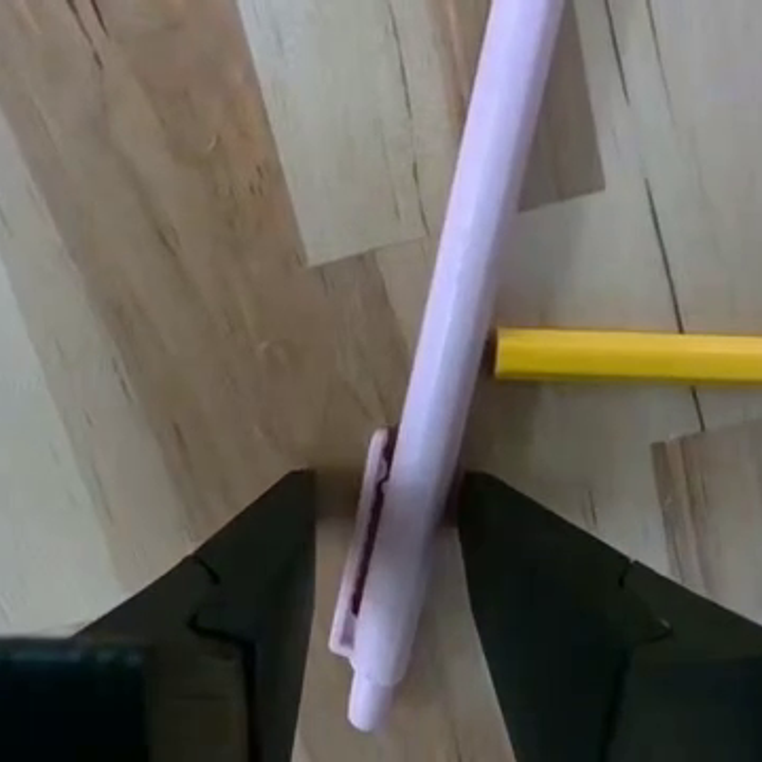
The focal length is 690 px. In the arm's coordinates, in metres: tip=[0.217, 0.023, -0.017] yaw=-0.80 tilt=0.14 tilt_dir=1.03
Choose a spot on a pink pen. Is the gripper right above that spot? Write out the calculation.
Pink pen: at (430, 318)
Where the gripper would land: (402, 506)
Error right in the image ≈ 0.005 m
Error up in the image ≈ 0.030 m
Image right, in the arm's axes = (cos(yaw), sin(yaw)) = (cos(-0.80), sin(-0.80)) = (0.697, -0.717)
Image up, in the arm's axes = (-sin(yaw), cos(yaw)) = (0.717, 0.697)
Move = error right × image right + error up × image up = 0.005 × (0.697, -0.717) + 0.030 × (0.717, 0.697) = (0.025, 0.017) m
Target = tip + move = (0.217, 0.023) + (0.025, 0.017) = (0.242, 0.040) m
Distance to move = √(0.025² + 0.017²) = 0.030 m
Lined up (within 0.02 m)? 0.030 ≥ 0.02, so no
